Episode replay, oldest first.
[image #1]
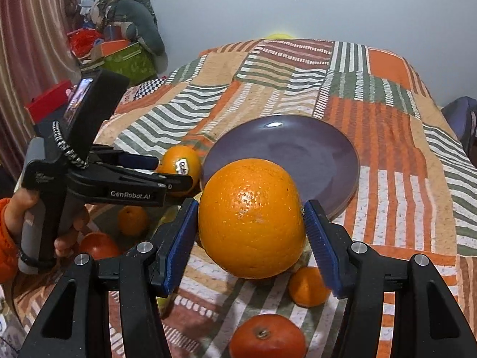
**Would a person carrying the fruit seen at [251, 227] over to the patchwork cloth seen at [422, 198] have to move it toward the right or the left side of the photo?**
right

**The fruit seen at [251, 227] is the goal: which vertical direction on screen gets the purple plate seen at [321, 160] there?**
down

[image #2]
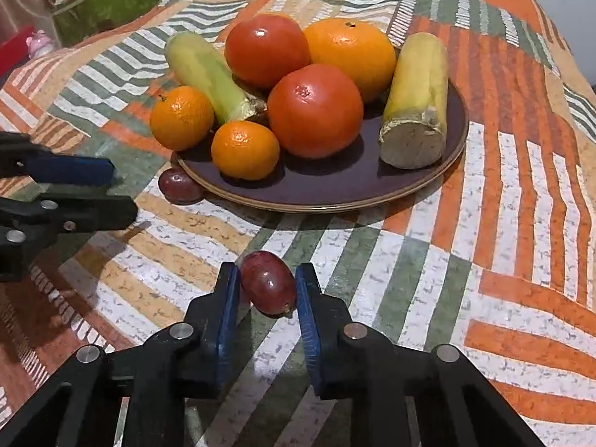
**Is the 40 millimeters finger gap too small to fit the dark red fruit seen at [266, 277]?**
no

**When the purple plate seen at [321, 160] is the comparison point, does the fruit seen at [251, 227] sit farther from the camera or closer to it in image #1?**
closer

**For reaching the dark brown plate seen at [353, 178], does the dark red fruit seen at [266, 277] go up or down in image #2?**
up

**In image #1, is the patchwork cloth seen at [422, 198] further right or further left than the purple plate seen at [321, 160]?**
right

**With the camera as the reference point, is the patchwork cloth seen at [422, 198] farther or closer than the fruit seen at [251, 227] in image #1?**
farther

